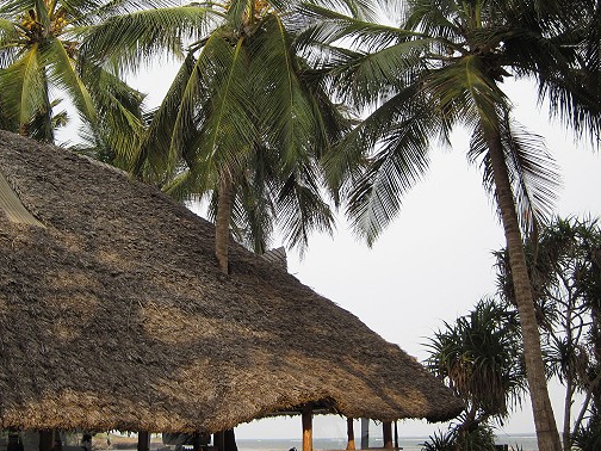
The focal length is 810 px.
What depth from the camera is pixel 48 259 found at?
10.8 metres

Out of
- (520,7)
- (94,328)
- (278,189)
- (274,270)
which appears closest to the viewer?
(94,328)

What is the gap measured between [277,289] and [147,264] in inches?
119

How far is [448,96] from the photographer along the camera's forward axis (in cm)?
1162

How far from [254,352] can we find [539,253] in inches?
389

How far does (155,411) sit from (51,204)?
5113mm

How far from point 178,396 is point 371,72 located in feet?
18.5

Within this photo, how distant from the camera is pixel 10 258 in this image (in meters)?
10.2

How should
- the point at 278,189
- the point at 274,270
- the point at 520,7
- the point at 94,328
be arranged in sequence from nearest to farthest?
the point at 94,328
the point at 520,7
the point at 274,270
the point at 278,189

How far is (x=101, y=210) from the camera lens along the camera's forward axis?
13890mm

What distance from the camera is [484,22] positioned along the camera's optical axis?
13.6 m

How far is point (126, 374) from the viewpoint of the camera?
31.1ft

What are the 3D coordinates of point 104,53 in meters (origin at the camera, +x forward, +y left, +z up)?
(14.00, 3.42, 3.00)

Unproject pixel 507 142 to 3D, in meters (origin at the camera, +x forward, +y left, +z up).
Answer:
(14.25, -3.60, 1.44)

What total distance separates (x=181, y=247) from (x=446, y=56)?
5.58 metres

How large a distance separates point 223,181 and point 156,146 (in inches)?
58.6

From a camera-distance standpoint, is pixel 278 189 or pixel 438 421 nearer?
pixel 438 421

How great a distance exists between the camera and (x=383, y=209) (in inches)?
572

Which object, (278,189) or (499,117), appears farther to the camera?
(278,189)

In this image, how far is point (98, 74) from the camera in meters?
16.3

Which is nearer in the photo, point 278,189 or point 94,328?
point 94,328

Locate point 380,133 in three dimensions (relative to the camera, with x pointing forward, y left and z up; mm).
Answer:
(13865, -1368, 1575)

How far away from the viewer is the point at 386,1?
14.8 meters
